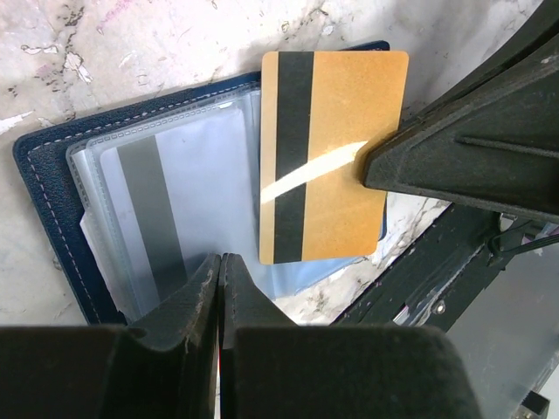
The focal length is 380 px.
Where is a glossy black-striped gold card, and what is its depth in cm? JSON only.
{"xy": [332, 92], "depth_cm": 13.9}
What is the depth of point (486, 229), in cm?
30.8
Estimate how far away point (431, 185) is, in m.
0.148
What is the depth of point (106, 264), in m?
0.123
